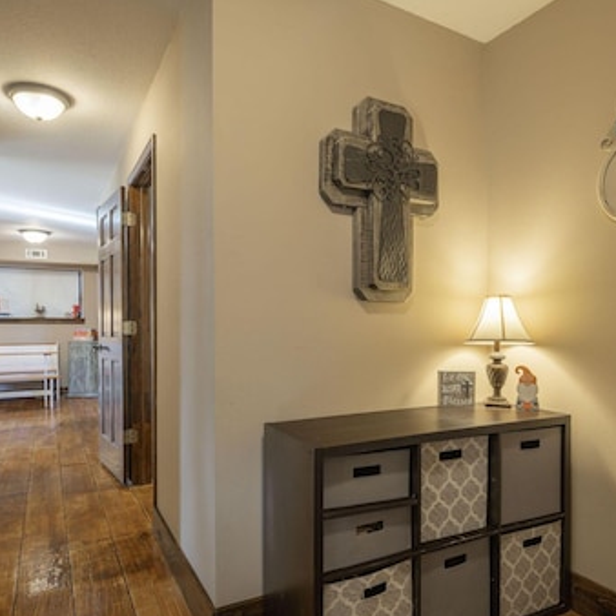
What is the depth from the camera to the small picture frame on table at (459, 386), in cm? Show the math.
Opposite edges: (437, 388), (475, 388)
True span across the line of sight: about 16.2 cm
Span in the image = 475 - 437 = 38 px
Focal length: about 470 px
Depth = focal length * true span / span in the image = 470 * 16.2 / 38 = 200.4 cm
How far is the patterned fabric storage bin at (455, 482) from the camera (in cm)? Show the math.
Opposite edges: (454, 439), (454, 536)
True span across the line of sight: about 32.2 cm
Span in the image = 536 - 439 = 97 px
Depth = focal length * true span / span in the image = 470 * 32.2 / 97 = 156.0 cm
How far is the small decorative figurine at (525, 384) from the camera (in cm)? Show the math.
Opposite edges: (526, 366), (527, 410)
True span across the line of sight: about 17.8 cm
Span in the image = sqrt((527 - 526)^2 + (410 - 366)^2) = 44 px
Depth = focal length * true span / span in the image = 470 * 17.8 / 44 = 190.1 cm
